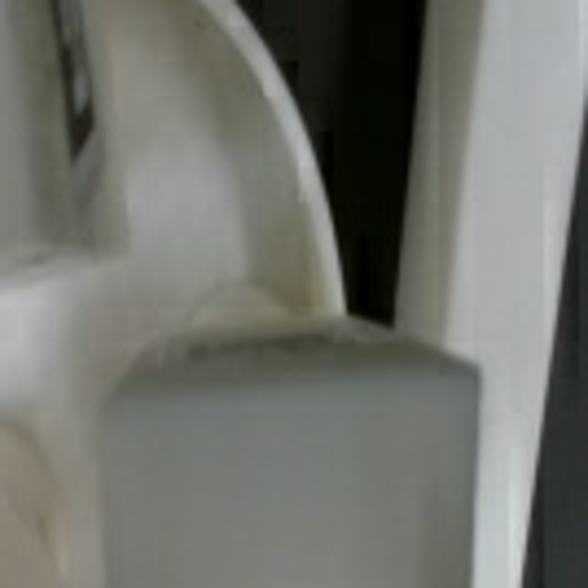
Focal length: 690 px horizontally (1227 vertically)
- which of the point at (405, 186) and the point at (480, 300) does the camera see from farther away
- The point at (405, 186) is deeper.
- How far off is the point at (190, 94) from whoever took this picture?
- Around 5.5 inches.
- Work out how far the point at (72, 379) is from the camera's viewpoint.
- Close to 5.7 inches.
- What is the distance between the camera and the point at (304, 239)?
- The point at (304, 239) sits about 5.3 inches away.
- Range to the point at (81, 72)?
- Roughly 3.5 inches.
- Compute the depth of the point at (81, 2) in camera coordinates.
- About 3.6 inches.
